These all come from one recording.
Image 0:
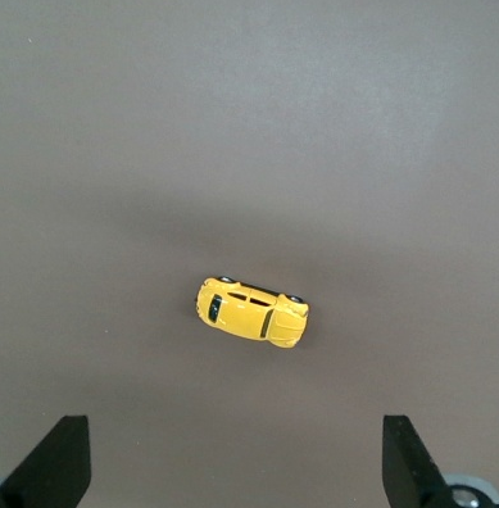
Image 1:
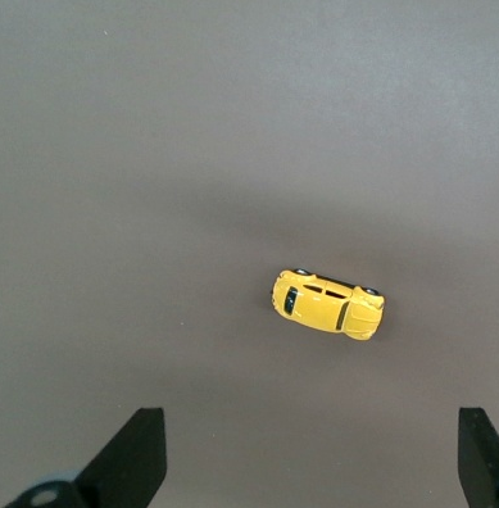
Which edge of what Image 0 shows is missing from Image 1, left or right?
Right
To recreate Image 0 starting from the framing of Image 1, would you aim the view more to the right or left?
Right
